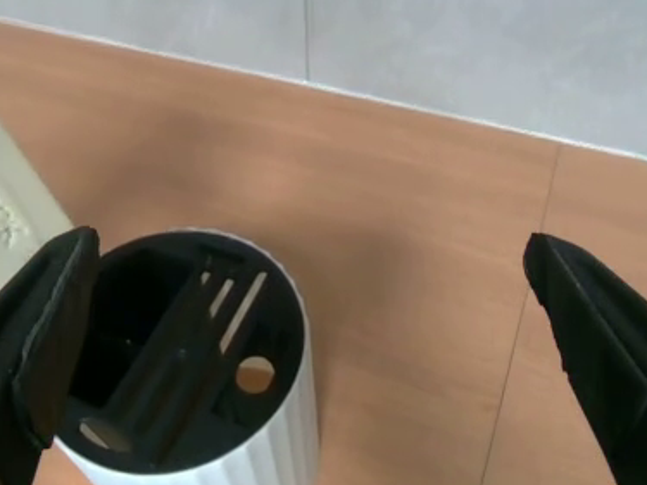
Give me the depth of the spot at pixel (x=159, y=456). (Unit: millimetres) About 257 mm from the camera.
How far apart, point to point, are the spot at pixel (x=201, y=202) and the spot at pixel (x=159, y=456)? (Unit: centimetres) Just about 43.4 cm.
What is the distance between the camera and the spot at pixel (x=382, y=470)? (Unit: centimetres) Around 45.0 cm.
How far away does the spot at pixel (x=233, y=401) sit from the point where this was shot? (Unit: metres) The spot at pixel (x=233, y=401) sits about 0.278 m away.
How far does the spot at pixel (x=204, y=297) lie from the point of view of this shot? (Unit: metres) Maybe 0.316 m.
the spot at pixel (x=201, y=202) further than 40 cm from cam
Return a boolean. true
